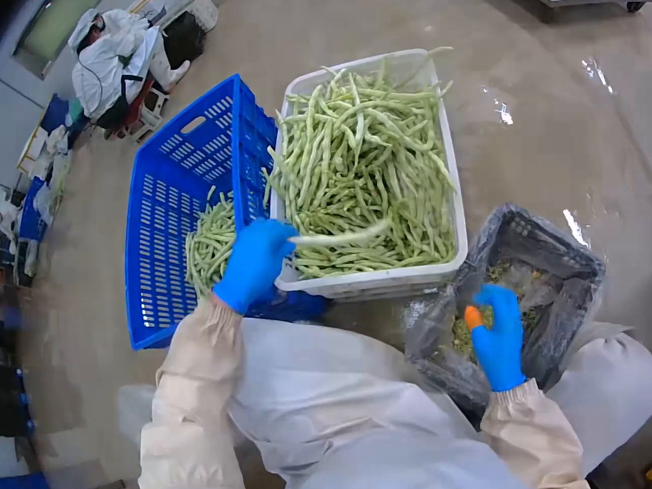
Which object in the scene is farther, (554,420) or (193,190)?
(193,190)

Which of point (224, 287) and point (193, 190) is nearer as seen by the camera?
point (224, 287)

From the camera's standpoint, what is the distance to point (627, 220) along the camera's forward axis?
549 mm

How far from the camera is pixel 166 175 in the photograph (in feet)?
3.112

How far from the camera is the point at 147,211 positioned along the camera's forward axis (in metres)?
0.866

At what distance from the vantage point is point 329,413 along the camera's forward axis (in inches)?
17.01

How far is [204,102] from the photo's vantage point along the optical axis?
793 millimetres

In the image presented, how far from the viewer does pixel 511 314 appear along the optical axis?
345 mm

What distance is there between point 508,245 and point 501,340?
409 millimetres

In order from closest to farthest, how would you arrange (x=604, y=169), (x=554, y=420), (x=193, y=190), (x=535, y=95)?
(x=554, y=420) < (x=604, y=169) < (x=535, y=95) < (x=193, y=190)

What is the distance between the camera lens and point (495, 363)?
32.1 cm

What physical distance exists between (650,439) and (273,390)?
1.033 metres

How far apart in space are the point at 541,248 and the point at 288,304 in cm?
58.8

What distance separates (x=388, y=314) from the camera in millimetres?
784

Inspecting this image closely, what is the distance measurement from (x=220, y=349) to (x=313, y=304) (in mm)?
454

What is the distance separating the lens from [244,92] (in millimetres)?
758

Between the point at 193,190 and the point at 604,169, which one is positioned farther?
the point at 193,190

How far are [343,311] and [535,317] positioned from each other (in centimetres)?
50.0

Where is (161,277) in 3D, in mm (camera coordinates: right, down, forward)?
(-498, 77, 837)

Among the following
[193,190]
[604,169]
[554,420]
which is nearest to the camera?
[554,420]

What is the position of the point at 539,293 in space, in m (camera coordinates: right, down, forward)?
(0.516, 0.112, 0.630)

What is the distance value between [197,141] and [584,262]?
43.32 inches

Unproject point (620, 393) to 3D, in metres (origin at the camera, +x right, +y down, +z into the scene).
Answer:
(0.351, 0.180, 0.221)
